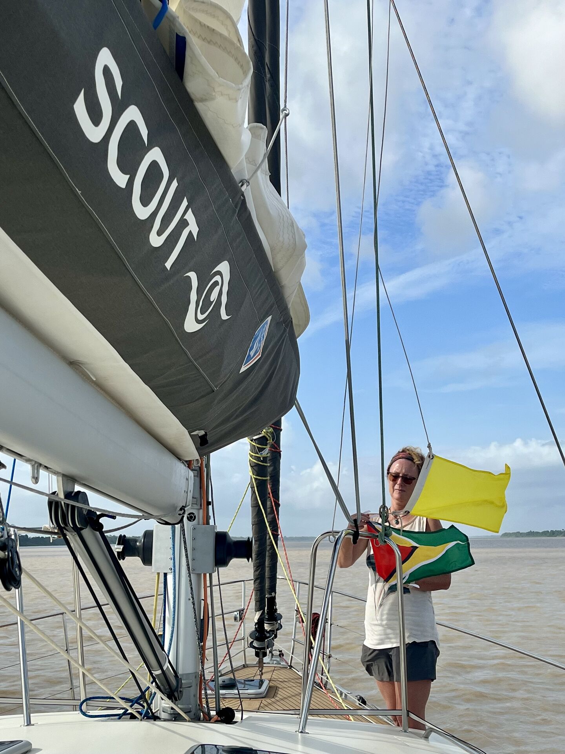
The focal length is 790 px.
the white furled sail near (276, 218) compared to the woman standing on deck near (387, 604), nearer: white furled sail
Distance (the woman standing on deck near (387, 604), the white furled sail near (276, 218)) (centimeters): 169.0
